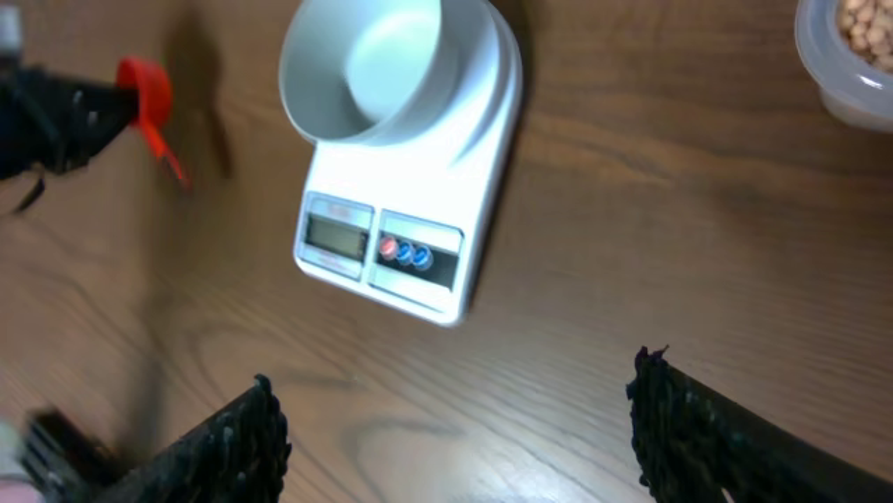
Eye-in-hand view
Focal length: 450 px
Q1. Teleop check — nudging the hand 10 centimetres forward, would it still be short of the red button at <388, 243>? (yes/no)
A1. Yes

Q2. Is the white scale at <398, 197> left or right of the gripper, and by how much? In centimeters, please.
A2. Close to 3.1 centimetres left.

Q3. How far must the jaws travel forward to reach the level of the white scale at <398, 197>? In centimeters, please.
A3. Approx. 22.5 centimetres.

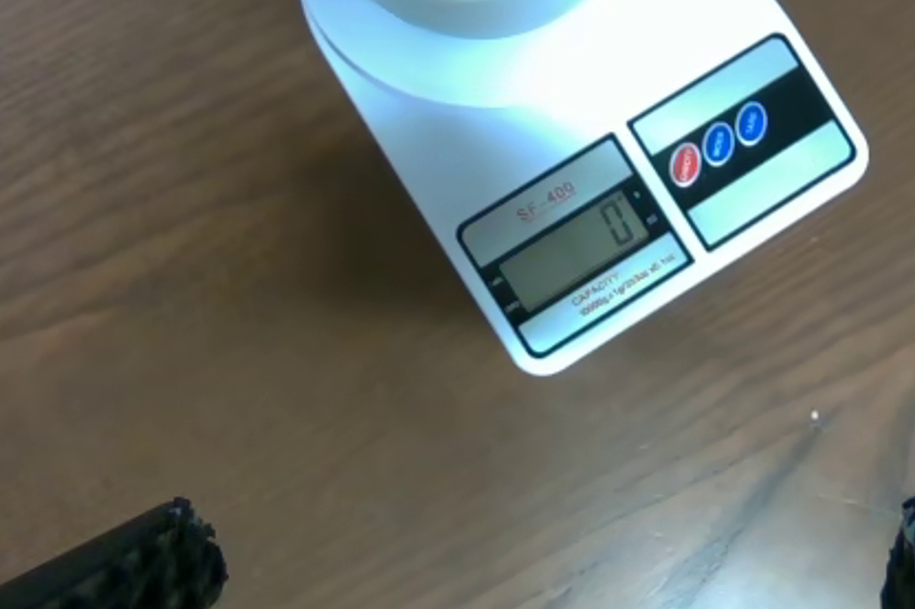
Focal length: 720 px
Q4. Teleop check — nudging the hand 11 centimetres forward, would it still be short of the white scale at <612, 141>? (yes/no)
A4. Yes

Q5. Is the red button at <687, 161> left or right of the gripper, and by how much? In centimeters, please.
A5. Close to 4.7 centimetres right.

Q6. How far must the jaws travel forward to reach the level of the red button at <687, 161>? In centimeters, please.
A6. Approx. 18.3 centimetres.

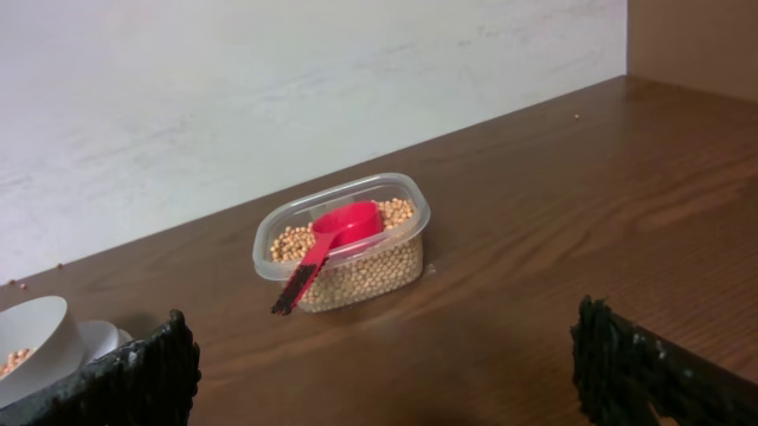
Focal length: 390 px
Q7. Teleop check — nudging the hand 53 centimetres forward, would it still be short of the red scoop at <351, 223>? (yes/no)
A7. No

Q8. Is the red scoop at <351, 223> left or right of the gripper, and by how much? In centimeters, please.
A8. Close to 2.3 centimetres left.

Q9. How far must the jaws travel forward to reach the level of the bowl at <38, 324>? In centimeters, please.
A9. Approx. 19.5 centimetres.

